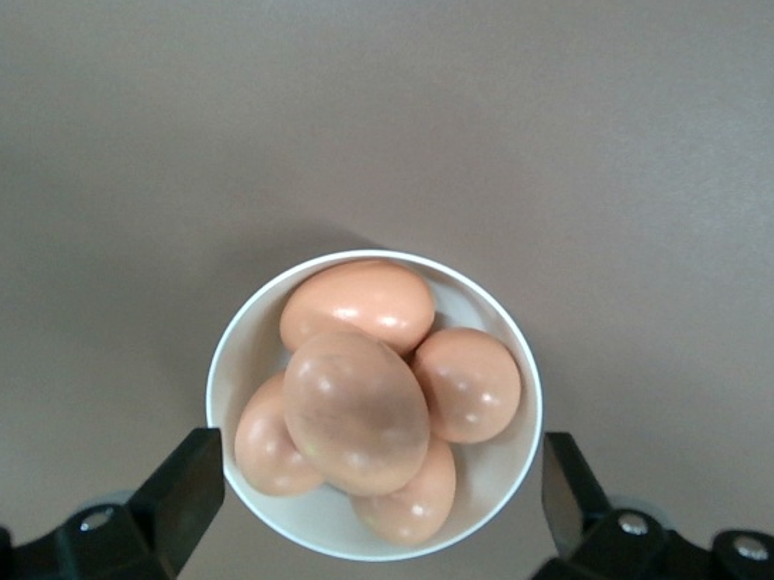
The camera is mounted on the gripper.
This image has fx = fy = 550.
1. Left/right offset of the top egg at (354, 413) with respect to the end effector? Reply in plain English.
Measured sideways from the fingers, the position of the top egg at (354, 413) is 0.009 m to the left.
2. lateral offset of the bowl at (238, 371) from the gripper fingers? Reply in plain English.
The side-to-side move that centers the gripper on the bowl at (238, 371) is 0.057 m to the left.
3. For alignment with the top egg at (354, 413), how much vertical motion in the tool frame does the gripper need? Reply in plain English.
From the hand camera's perspective, the top egg at (354, 413) is offset from the gripper centerline by 0.010 m up.
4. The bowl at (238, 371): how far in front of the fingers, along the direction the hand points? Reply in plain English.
The approach depth from the fingertips to the bowl at (238, 371) is about 0.038 m.
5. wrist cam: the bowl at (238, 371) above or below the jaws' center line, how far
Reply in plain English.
According to the wrist camera, the bowl at (238, 371) sits relative to the claw's center line at 0.009 m up.
